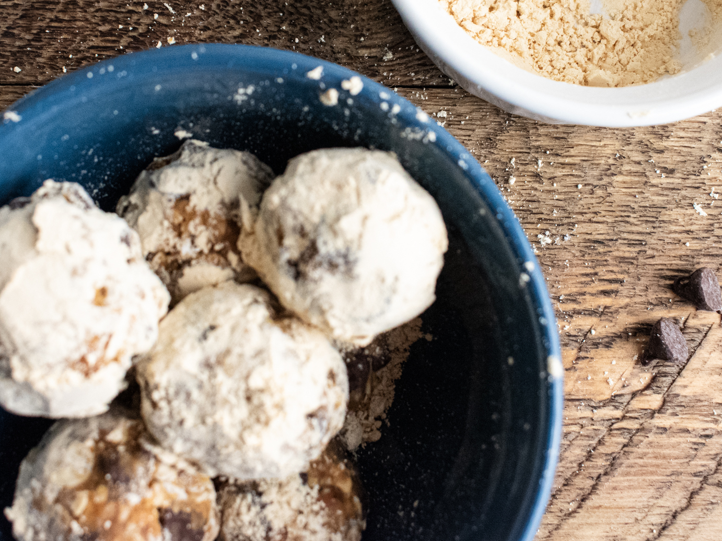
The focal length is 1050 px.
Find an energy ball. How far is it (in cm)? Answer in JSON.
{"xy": [50, 304], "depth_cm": 18.7}
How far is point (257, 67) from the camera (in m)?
0.199
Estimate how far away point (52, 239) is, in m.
0.188
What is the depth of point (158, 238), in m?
0.207
